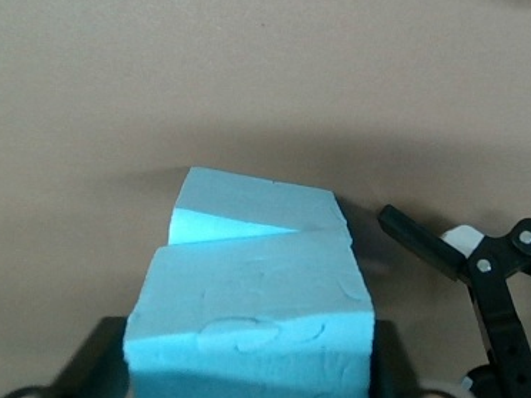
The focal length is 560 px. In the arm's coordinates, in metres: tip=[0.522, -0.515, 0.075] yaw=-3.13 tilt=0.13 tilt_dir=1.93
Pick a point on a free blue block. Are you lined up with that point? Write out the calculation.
Free blue block: pixel (247, 345)
Where the gripper would land: (248, 343)
Error right in the image ≈ 0.001 m
Error up in the image ≈ 0.024 m
Image right, in the arm's axes = (cos(yaw), sin(yaw)) = (cos(-3.13), sin(-3.13)) = (-1.000, -0.012)
Image up, in the arm's axes = (-sin(yaw), cos(yaw)) = (0.012, -1.000)
Move = error right × image right + error up × image up = 0.001 × (-1.000, -0.012) + 0.024 × (0.012, -1.000) = (-0.001, -0.024) m
Goal = tip + move = (0.522, -0.515) + (-0.001, -0.024) = (0.521, -0.539) m
Length of the move = √((-0.001)² + (-0.024)²) = 0.024 m
Lined up (within 0.02 m)? 0.024 ≥ 0.02, so no
